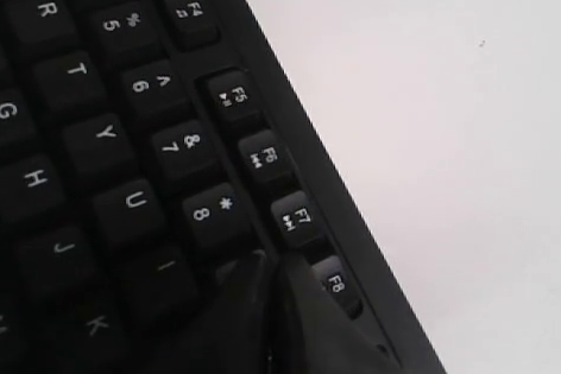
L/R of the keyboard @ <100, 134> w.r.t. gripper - Left
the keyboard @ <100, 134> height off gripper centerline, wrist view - 29 mm up
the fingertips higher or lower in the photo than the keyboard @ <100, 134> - Lower
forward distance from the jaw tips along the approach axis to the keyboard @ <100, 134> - 41 mm
